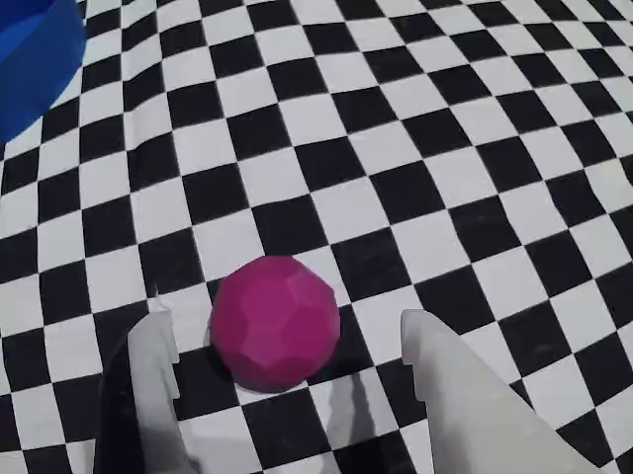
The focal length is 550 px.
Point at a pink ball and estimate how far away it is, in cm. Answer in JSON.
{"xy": [275, 323], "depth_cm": 12.3}
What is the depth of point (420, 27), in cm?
22.0
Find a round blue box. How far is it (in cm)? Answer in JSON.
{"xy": [43, 34], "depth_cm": 16.7}
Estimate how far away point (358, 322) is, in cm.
15.7
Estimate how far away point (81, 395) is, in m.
0.138
